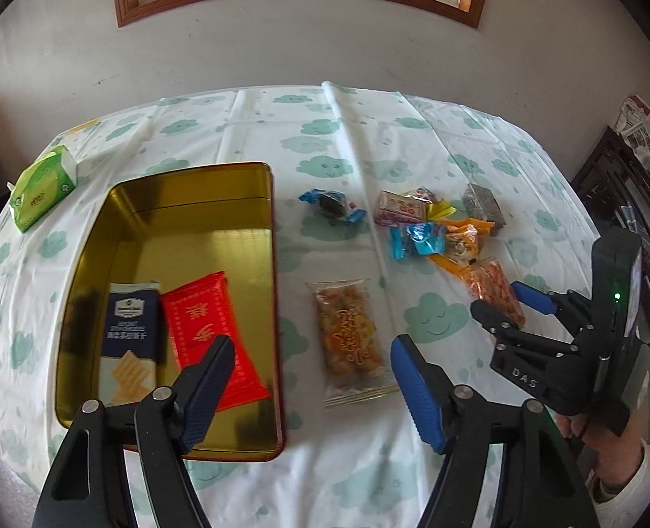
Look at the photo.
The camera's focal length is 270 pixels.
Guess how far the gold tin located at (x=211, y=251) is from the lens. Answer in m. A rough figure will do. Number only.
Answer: 0.24
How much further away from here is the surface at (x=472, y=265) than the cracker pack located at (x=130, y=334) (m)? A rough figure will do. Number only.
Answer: 0.07
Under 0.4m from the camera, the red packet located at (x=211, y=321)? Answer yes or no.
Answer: yes
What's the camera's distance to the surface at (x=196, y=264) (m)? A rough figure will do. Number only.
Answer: 0.23
